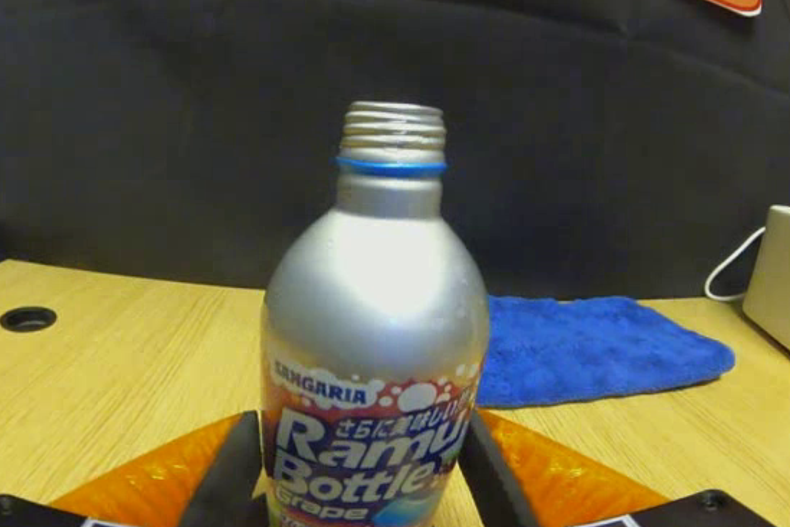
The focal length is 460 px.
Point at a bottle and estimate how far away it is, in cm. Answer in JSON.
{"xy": [373, 310], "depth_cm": 9.6}
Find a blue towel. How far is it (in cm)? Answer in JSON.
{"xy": [577, 349], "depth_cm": 32.8}
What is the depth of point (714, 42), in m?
0.349
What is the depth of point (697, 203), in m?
0.428
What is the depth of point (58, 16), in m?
0.350
